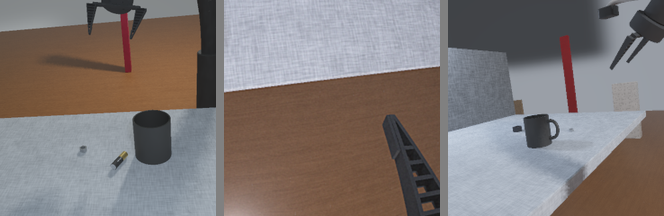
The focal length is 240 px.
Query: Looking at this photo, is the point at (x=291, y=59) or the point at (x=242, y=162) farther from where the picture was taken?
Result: point at (x=242, y=162)
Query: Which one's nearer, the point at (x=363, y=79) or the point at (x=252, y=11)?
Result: point at (x=252, y=11)
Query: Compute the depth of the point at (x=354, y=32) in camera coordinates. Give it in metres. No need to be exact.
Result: 0.35
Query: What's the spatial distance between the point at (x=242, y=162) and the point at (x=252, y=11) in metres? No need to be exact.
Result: 0.78
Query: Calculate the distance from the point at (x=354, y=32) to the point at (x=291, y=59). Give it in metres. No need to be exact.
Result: 0.11
